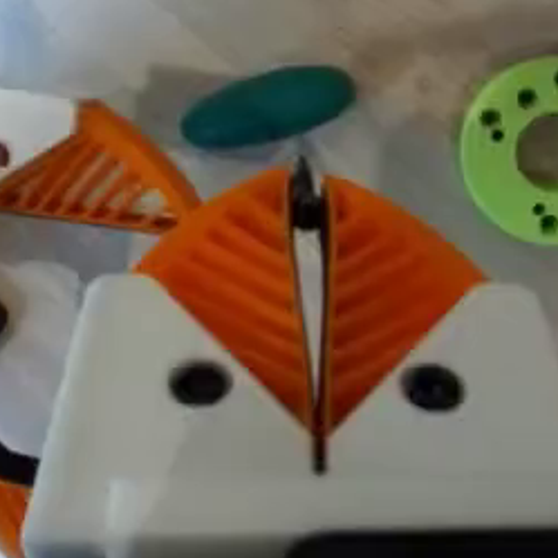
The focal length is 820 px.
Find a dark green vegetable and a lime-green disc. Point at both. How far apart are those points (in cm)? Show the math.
Dark green vegetable: at (267, 108), depth ≈ 39.7 cm
Lime-green disc: at (556, 214), depth ≈ 38.4 cm
Offset in the image plane ≈ 14.5 cm
Depth offset = 39.7 - 38.4 = 1.3 cm
Distance = √(offset in the image plane² + depth offset²) = √(14.5² + 1.3²) = 14.6 cm
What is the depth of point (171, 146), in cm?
43.9
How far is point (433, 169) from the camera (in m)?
0.412
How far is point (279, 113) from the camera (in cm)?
39.7
